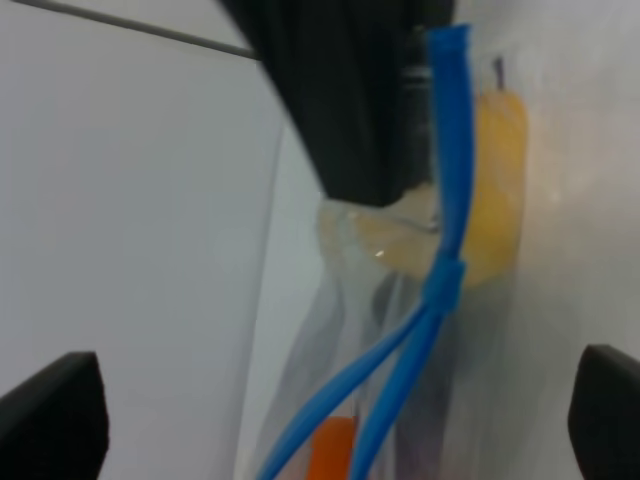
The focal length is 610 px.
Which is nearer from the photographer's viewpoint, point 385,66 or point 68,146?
point 385,66

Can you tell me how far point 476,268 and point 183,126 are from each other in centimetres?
40.7

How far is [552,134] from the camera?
0.272 metres

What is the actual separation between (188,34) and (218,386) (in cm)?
34.3

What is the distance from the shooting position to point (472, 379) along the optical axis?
30.5cm

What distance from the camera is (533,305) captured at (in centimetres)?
27.7

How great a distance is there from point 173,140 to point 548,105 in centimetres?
40.1

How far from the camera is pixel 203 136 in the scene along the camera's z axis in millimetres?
599

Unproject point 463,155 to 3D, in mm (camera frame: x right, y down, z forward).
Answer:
(32, -18, 134)

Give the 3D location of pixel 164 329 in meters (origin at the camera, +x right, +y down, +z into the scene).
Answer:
(-0.145, 0.087, 0.572)

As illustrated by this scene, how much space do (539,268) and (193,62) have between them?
1.443ft

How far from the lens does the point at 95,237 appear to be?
55.5cm

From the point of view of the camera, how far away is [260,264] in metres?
0.521

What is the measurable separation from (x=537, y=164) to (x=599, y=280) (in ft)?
0.195

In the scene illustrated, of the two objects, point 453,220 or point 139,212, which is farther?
point 139,212

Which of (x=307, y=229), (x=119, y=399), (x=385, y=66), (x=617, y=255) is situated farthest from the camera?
(x=119, y=399)

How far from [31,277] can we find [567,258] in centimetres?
44.2

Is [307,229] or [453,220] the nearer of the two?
[453,220]

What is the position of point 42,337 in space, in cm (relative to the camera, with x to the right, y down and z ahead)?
(-23.9, 8.7, 53.0)

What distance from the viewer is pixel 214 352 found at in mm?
576

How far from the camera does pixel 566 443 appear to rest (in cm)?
25.9

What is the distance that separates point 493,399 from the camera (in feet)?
0.963

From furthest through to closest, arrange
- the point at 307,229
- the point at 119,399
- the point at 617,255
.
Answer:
1. the point at 119,399
2. the point at 307,229
3. the point at 617,255
